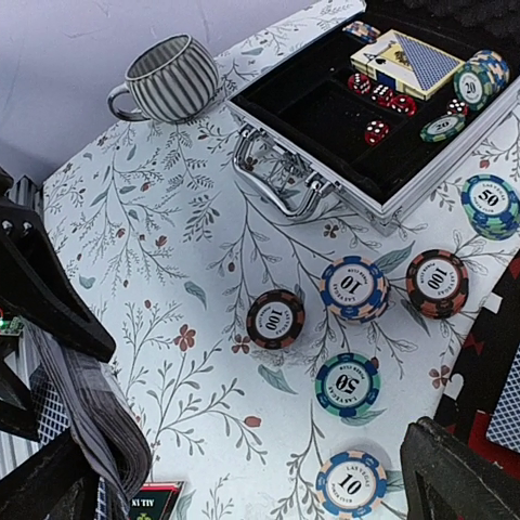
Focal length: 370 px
Cropping away the half of the image without the deck, which half would be kept, right or left?
left
On which side of the striped mug, left or right as the camera sees it, should a brace go so it doesn't tip when the gripper pulls it sideways?
right
Scanning this image right to left, as in Arabic, would you reach the striped mug after or before the centre?
after
If a grayscale depth render shows close things white and distant things black, which would be whiter, the striped mug or the deck?
the deck
If y counts upward from the bottom of the image, does max(y of the deck, y of the striped mug) equal the y of the deck?
no
